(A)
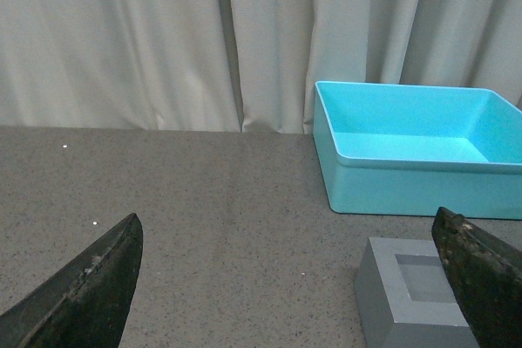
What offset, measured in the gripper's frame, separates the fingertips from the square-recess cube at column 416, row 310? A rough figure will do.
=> Right: 13cm, down: 18cm, forward: 10cm.
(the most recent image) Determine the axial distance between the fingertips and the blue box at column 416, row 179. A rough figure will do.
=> ~29cm.
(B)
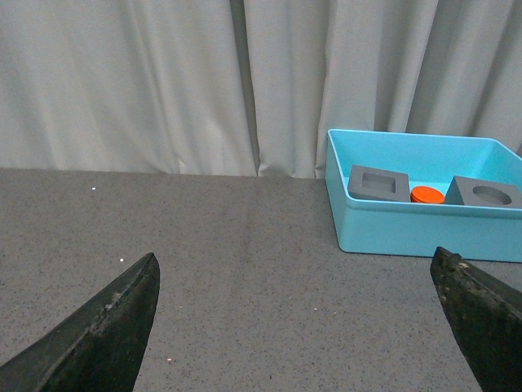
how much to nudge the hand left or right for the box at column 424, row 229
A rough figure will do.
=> Right: 22cm.
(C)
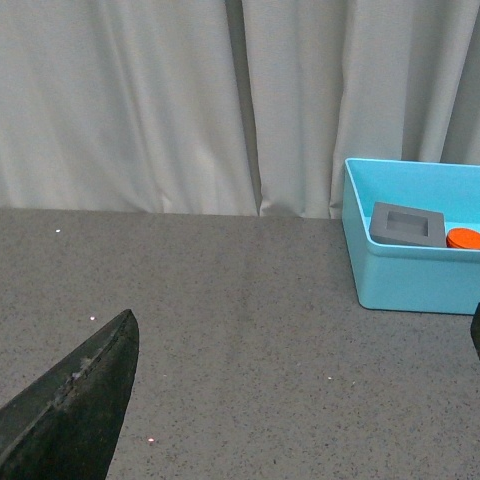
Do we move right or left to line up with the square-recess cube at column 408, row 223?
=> Right.
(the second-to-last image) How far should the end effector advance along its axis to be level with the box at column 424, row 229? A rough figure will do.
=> ~29cm.
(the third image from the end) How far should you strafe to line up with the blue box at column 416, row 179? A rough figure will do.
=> Right: 20cm.
